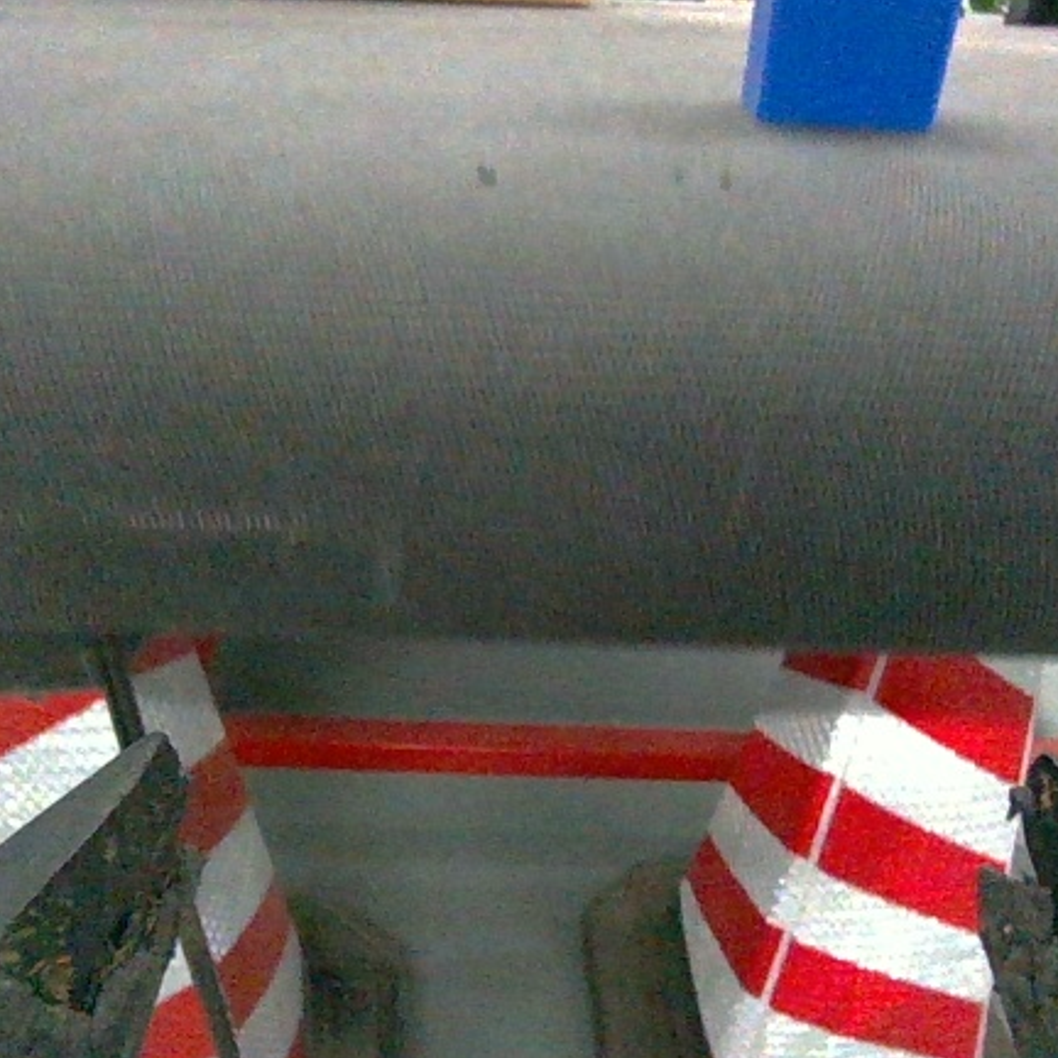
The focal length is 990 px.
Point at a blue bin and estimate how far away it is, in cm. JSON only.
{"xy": [855, 25], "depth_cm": 22.1}
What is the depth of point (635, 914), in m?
0.97
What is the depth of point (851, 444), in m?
0.15
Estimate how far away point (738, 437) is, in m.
0.15
